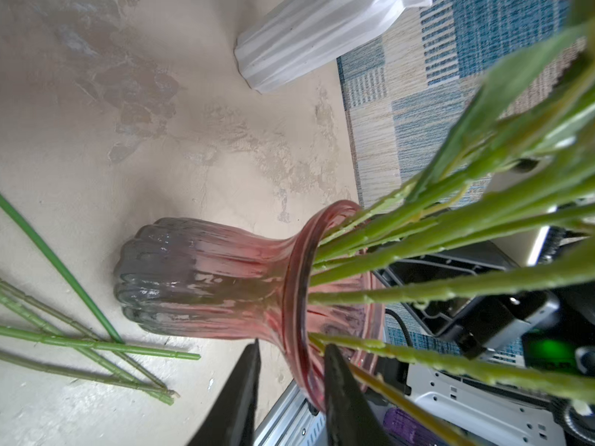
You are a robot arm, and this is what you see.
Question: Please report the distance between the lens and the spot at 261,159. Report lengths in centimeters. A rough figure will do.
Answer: 38 centimeters

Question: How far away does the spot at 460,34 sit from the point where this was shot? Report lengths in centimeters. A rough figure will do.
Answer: 49 centimeters

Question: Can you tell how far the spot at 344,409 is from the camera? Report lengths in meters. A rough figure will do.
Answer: 0.07 meters

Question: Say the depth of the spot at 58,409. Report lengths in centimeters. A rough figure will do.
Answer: 20 centimeters

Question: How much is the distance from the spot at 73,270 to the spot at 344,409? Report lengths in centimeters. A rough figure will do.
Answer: 24 centimeters

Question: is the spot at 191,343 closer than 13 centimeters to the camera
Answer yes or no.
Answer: No

